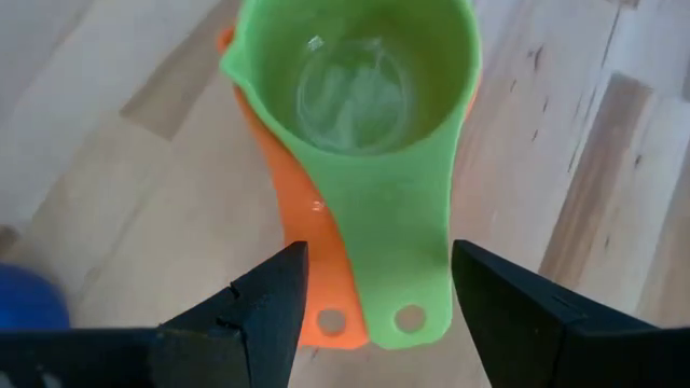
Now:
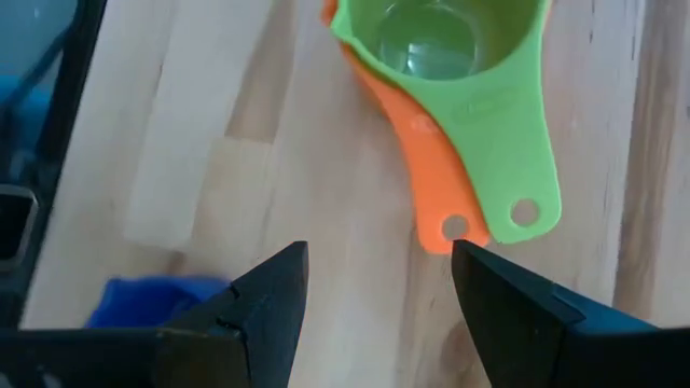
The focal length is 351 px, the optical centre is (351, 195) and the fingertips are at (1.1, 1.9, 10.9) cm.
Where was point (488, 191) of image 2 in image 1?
[370, 290]
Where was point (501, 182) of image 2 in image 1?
[387, 283]
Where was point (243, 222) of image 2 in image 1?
[101, 220]
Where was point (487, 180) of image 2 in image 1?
[371, 277]
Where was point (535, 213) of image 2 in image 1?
[422, 321]
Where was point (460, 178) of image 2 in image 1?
[343, 270]
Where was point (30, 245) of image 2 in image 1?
out of view
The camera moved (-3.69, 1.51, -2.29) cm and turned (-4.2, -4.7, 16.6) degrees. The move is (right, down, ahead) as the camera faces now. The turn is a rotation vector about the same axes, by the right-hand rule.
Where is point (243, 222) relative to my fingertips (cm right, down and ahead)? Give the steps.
Same point in image 1: (101, 220)
Lens distortion: small
With the camera's turn undone = (101, 220) rotated by (4.2, 4.7, -16.6) degrees = (156, 256)
Disparity in x = 156 - 243 = -87 px
Pixels from centre = 156 - 351 = -195 px
Depth = (focal length * move right - pixels from centre * move ahead) / disparity = (351 * (-3.69) - (-195) * (-2.29)) / (-87) = (-1295.19 - 446.55) / (-87) = -1741.74 / (-87) = 20.0 cm
Right of the camera = (x - centre x) * depth / focal length = (243 - 351) * 20.0 / 351 = -6.2 cm
Down from the camera = (y - centre y) * depth / focal length = (222 - 195) * 20.0 / 351 = 1.5 cm
Offset = (right, down, depth) - fingertips = (-6.2, 1.5, 20.0) - (1.1, 1.9, 10.9) = (-7.3, -0.4, 9.1) cm
Between the fingers? no
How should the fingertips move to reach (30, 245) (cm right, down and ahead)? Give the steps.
Same point in image 1: out of view, so can't triangulate
Estimated depth: about 20.5 cm
Right of the camera: about -19.0 cm
Down from the camera: about 2.9 cm
Offset = (right, down, depth) - fingertips = (-19.0, 2.9, 20.5) - (1.1, 1.9, 10.9) = (-20.1, 1.0, 9.6) cm
Between the fingers? no
